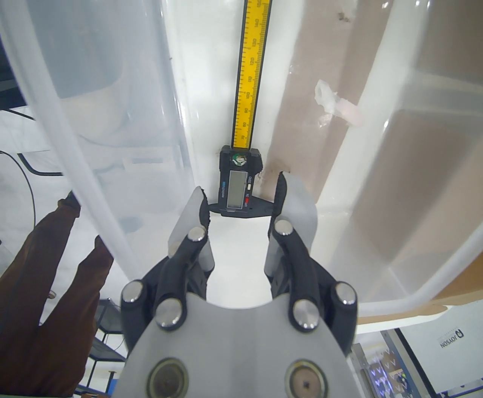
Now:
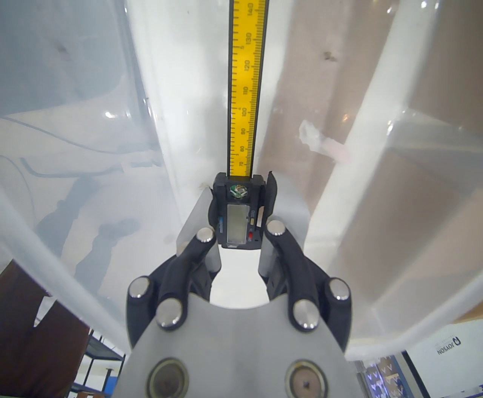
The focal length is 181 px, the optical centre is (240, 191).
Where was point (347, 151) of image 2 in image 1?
[360, 113]
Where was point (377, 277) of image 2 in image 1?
[393, 236]
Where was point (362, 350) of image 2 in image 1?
[380, 305]
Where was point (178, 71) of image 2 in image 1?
[201, 30]
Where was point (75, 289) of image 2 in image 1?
[109, 221]
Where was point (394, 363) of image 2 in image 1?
[397, 358]
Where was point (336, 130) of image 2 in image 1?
[349, 91]
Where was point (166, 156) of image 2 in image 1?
[185, 119]
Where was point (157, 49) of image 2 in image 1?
[182, 8]
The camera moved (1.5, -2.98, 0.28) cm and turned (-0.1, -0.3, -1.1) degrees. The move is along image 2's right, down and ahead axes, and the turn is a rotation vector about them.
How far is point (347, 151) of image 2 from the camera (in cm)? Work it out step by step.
In image 1: (360, 113)
Lens distortion: small
Without the rotation = (360, 113) rotated by (0.1, 0.3, 1.1) degrees = (363, 115)
Parallax in y = 115 - 151 = -36 px
Pixels from centre = 115 - 191 = -76 px
Depth = (focal length * move down - pixels from centre * move ahead) / parallax = (181 * (-2.98) - (-76) * 0.28) / (-36) = (-539.38 - (-21.28)) / (-36) = -518.1 / (-36) = 14.4 cm
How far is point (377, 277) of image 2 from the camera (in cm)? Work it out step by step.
In image 1: (393, 236)
Lens distortion: too large to triangulate
Estimated depth: about 14.1 cm
